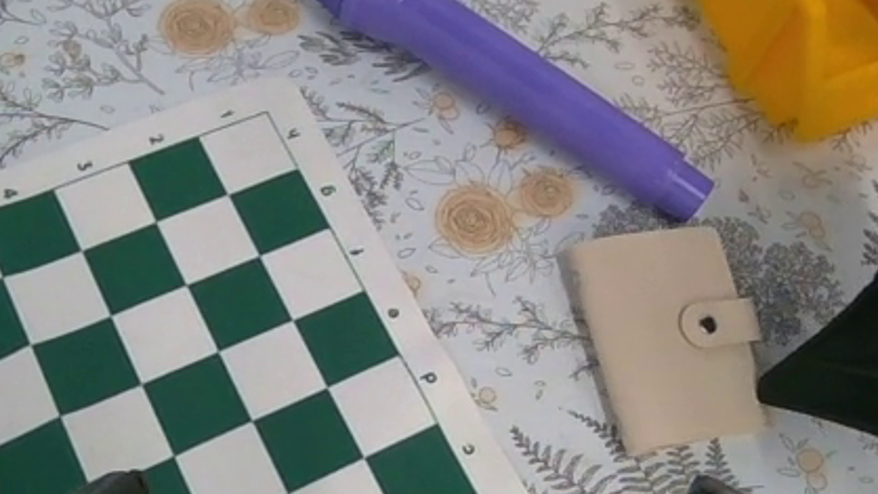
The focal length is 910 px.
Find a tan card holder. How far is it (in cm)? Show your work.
Position in the image: (669, 316)
Edges: (647, 235), (698, 441)
Span in pixels = √((698 - 647)² + (441 - 235)²) = 212 px
True span ≈ 10.2 cm
Distance from the camera = focal length × true span / span in pixels = 910 × 10.2 / 212 = 43.8 cm
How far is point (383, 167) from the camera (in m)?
0.455
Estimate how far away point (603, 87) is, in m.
0.487
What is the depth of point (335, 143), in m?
0.457
